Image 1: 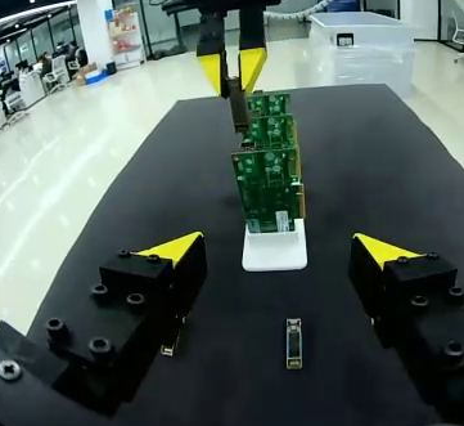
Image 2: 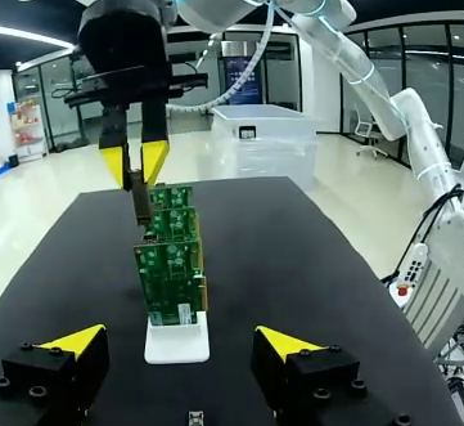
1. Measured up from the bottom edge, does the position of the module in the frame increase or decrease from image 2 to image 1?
increase
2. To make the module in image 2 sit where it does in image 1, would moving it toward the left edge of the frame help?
no
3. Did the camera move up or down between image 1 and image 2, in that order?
up
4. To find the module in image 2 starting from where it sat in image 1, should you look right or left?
left
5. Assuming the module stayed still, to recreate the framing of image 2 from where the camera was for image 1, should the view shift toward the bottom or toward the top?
toward the top
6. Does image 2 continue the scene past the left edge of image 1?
no
